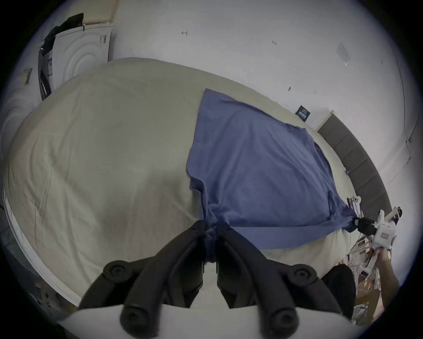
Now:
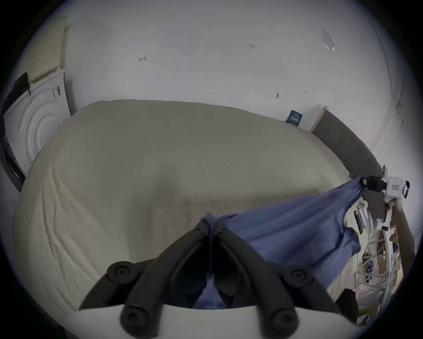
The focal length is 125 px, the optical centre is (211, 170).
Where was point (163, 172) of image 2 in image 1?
[193, 90]
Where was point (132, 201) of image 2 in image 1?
[168, 93]
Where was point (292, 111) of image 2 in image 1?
[301, 107]
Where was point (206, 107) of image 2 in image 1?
[228, 80]
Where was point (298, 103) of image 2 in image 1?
[308, 101]
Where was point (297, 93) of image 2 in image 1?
[308, 91]
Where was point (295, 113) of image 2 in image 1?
[303, 110]
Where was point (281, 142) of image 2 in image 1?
[284, 117]
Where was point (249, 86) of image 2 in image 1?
[266, 74]
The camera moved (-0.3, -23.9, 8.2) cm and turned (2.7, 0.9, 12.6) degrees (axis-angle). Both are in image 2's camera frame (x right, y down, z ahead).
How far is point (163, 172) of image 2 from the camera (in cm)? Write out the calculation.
In image 1: (193, 90)
Lens distortion: too large to triangulate
Depth by eye ≈ 29.6 cm
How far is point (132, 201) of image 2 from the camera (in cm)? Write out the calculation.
In image 1: (168, 93)
Lens distortion: too large to triangulate
Depth by eye ≈ 22.6 cm
